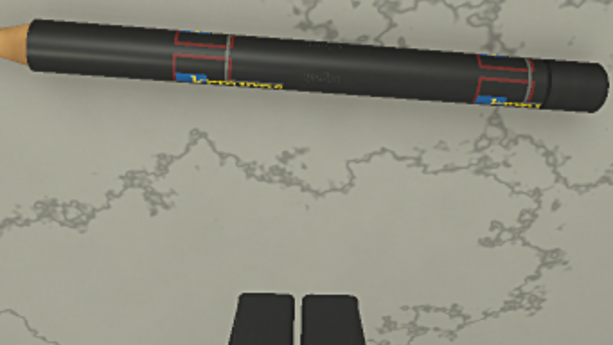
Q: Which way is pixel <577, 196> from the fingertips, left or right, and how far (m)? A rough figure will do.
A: Should be 0.07 m to the right.
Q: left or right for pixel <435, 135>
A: right
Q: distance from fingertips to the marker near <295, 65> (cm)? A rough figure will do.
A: Close to 6 cm.
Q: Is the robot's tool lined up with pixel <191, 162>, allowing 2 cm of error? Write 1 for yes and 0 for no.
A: 0
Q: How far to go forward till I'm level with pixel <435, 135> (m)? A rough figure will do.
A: Estimated 0.07 m.
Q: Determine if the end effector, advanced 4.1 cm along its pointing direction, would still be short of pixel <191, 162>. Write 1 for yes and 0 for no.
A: 1
